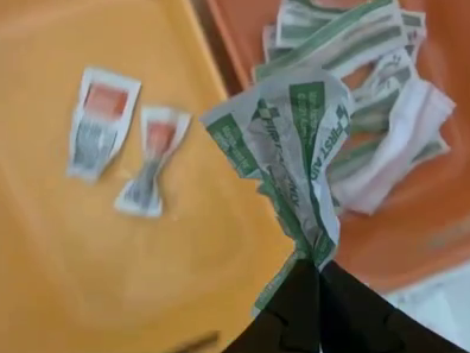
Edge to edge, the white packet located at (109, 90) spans 0.031 meters.
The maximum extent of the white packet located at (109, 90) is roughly 0.061 meters.
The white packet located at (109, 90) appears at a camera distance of 0.212 meters.
